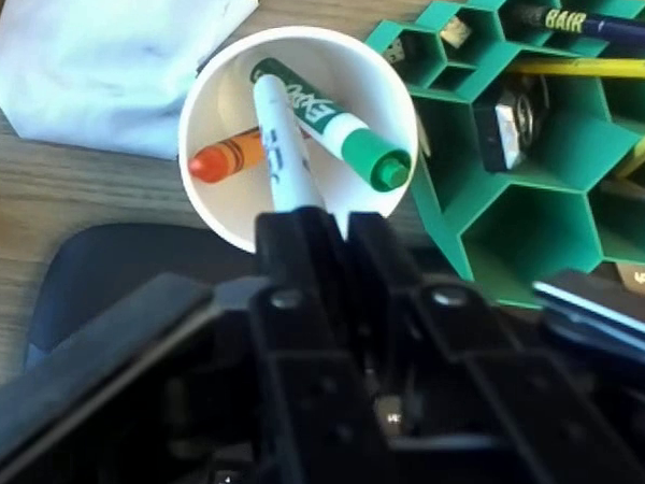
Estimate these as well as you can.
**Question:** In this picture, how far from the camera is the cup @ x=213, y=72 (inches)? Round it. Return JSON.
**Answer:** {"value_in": 11}

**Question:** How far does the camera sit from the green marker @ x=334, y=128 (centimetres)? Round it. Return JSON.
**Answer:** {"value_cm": 31}

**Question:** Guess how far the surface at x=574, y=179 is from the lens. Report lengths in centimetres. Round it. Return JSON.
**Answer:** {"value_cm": 35}

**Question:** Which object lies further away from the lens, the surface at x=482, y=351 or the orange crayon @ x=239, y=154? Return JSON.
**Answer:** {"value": "orange crayon @ x=239, y=154"}

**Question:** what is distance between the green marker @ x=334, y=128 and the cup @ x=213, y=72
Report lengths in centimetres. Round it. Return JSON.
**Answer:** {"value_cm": 5}

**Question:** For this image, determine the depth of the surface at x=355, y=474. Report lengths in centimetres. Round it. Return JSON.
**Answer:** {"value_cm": 8}

